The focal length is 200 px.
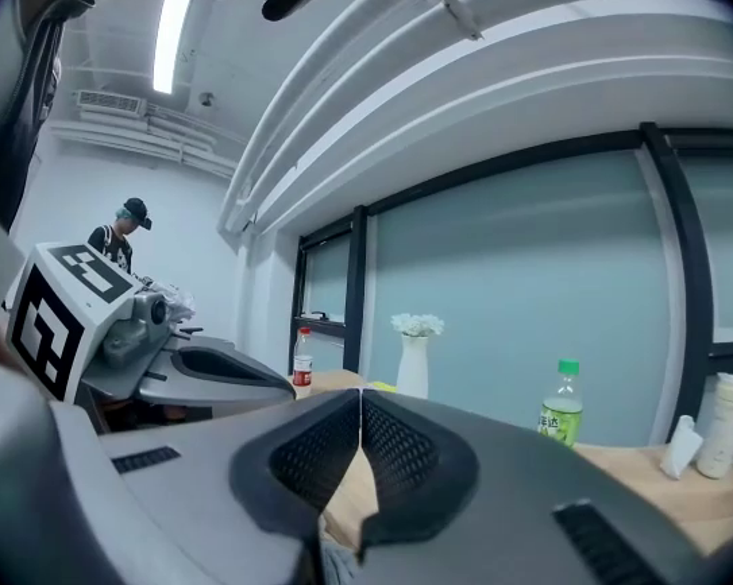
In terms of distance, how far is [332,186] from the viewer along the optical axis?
1215 millimetres

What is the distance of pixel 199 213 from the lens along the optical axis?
198.7 centimetres

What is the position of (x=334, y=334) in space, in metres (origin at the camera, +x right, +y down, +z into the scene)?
(-0.250, 0.329, 1.542)

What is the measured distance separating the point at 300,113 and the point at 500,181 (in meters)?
2.185

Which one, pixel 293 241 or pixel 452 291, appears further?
pixel 293 241

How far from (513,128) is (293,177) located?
142.7cm

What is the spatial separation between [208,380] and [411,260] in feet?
3.701

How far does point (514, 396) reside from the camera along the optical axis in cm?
68.2

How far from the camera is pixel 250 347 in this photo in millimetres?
2053

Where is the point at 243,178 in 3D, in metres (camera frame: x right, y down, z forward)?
(-0.946, -0.879, 1.306)

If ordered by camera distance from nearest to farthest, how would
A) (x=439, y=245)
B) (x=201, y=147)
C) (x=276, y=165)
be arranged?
1. (x=439, y=245)
2. (x=276, y=165)
3. (x=201, y=147)

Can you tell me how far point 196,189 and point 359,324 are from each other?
2.638 meters

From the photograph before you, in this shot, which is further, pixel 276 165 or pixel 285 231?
pixel 285 231

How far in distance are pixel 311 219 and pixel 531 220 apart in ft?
4.992

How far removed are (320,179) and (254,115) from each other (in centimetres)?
165.3

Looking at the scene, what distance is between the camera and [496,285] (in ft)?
2.645

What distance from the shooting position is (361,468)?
306 mm

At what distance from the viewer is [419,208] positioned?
1139 millimetres

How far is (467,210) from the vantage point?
92.7 cm

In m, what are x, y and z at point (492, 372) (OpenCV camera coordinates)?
(0.544, 0.349, 0.770)

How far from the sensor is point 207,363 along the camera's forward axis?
142 millimetres

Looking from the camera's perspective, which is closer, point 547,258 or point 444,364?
point 547,258

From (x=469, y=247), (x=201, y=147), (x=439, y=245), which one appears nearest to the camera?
(x=469, y=247)
